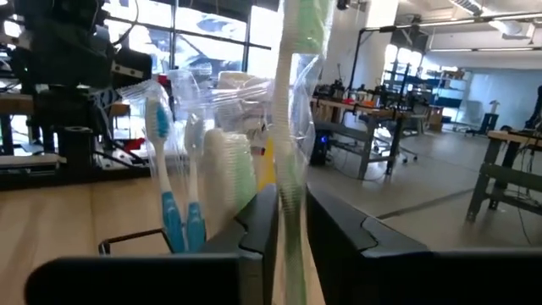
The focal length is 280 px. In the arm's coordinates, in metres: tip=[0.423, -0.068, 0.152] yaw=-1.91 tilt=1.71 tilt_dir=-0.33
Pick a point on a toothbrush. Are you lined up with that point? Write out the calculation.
Toothbrush: at (157, 122)
Going straight down, the gripper lands at: (296, 196)
Gap right in the picture ≈ -0.084 m
Gap up in the picture ≈ 0.074 m
Picture right, in the arm's axes = (cos(yaw), sin(yaw)) = (cos(-1.91), sin(-1.91)) = (-0.333, -0.943)
Picture up, in the arm's axes = (-sin(yaw), cos(yaw)) = (0.943, -0.333)
Move = gap right × picture right + gap up × picture up = -0.084 × (-0.333, -0.943) + 0.074 × (0.943, -0.333) = (0.098, 0.055) m
New position = tip + move = (0.423, -0.068) + (0.098, 0.055) = (0.521, -0.013) m
Distance to move = √(0.098² + 0.055²) = 0.112 m
Lined up (within 0.02 m)? 0.112 ≥ 0.02, so no
